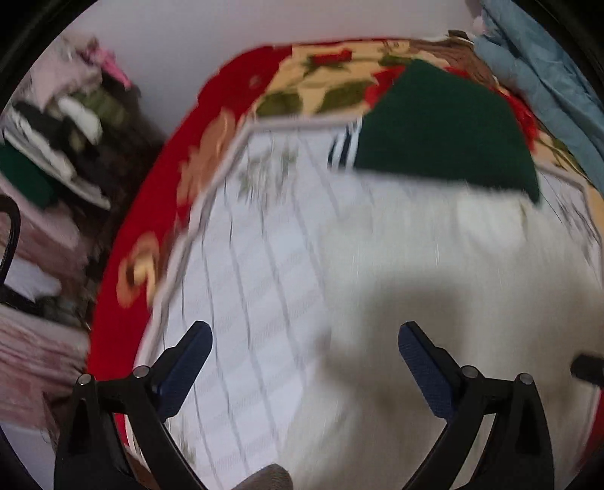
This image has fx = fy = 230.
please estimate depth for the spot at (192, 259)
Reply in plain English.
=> The spot at (192, 259) lies at roughly 0.351 m from the camera.
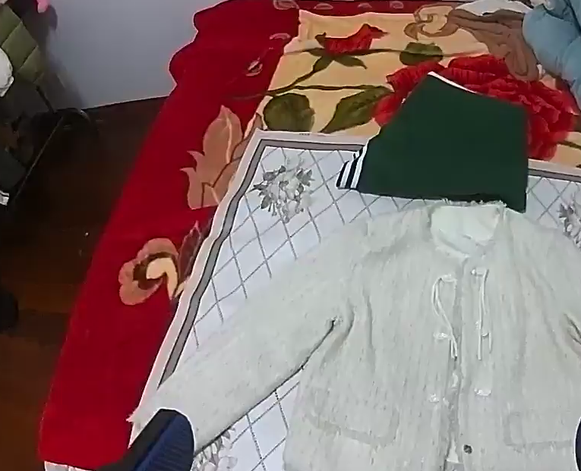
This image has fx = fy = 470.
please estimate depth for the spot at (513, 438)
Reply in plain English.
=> The spot at (513, 438) lies at roughly 0.558 m from the camera.
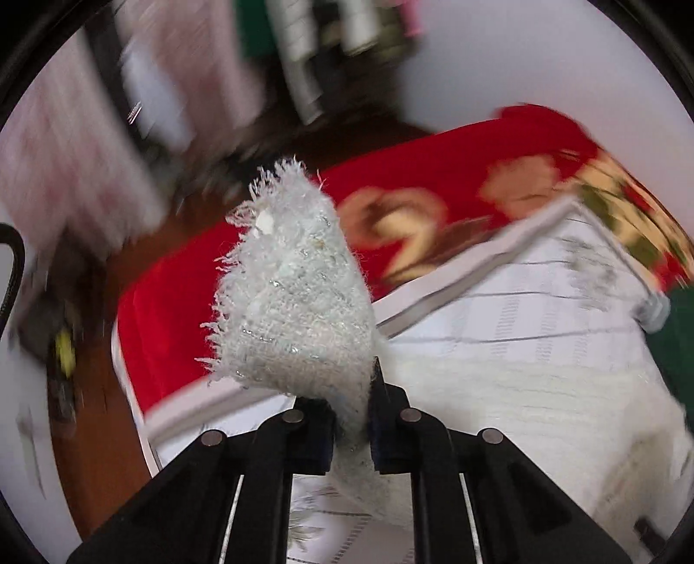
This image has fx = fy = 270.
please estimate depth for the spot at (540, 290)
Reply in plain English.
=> The spot at (540, 290) lies at roughly 0.251 m from the camera.
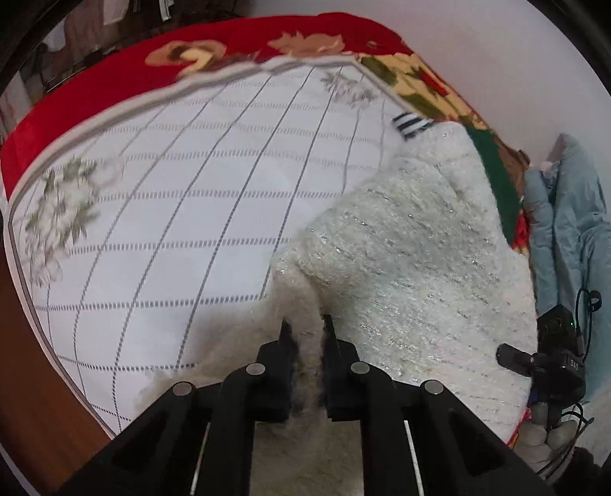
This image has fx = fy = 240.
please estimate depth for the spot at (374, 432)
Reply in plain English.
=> The spot at (374, 432) lies at roughly 0.044 m from the camera.
